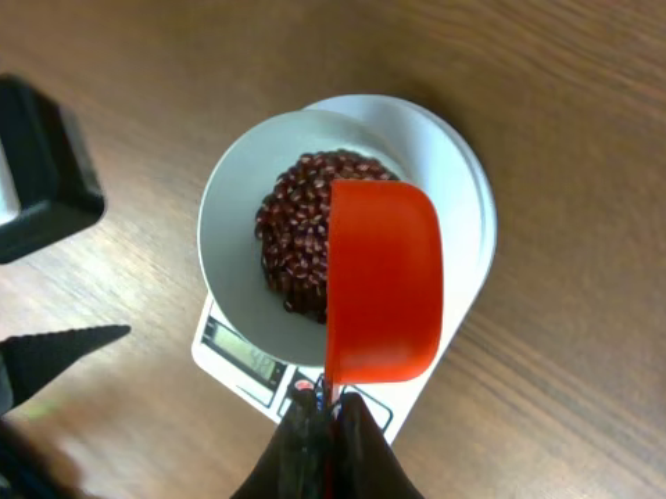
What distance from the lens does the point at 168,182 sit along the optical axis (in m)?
0.345

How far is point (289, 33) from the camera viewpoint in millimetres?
296

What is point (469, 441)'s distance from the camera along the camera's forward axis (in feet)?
0.894

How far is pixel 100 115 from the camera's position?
0.366 meters

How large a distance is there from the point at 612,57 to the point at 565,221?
8.6cm

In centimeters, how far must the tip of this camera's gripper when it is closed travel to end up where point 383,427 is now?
19.4

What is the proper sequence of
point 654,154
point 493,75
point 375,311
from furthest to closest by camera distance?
point 493,75, point 654,154, point 375,311

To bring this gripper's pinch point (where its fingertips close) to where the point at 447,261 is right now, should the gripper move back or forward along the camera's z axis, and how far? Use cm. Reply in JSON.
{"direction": "forward", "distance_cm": 13.6}

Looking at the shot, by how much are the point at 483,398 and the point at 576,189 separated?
0.430 feet

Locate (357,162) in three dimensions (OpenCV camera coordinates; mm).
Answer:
(13, -46, 238)

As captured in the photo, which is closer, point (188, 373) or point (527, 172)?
point (527, 172)

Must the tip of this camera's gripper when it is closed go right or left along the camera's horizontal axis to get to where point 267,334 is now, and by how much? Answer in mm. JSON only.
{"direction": "left", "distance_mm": 34}

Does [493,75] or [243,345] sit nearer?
[493,75]

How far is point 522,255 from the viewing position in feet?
0.828

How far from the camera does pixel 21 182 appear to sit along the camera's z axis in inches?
4.58

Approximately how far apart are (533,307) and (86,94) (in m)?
0.373

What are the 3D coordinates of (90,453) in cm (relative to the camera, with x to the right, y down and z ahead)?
(-21.9, 18.5, 40.6)

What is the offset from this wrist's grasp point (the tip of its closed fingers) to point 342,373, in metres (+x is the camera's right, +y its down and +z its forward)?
(0.002, -0.007, 0.006)

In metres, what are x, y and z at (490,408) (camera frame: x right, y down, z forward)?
(0.094, 0.094, 0.266)

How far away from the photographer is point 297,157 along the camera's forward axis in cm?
24.8

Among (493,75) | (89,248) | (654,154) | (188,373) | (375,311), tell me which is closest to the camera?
(375,311)

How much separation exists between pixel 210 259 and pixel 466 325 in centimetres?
15.2

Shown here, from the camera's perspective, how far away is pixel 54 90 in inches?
15.10

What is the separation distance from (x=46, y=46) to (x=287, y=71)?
0.781 feet

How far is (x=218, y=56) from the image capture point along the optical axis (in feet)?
1.043

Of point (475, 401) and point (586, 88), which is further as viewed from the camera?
point (475, 401)

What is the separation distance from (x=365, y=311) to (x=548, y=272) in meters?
0.186
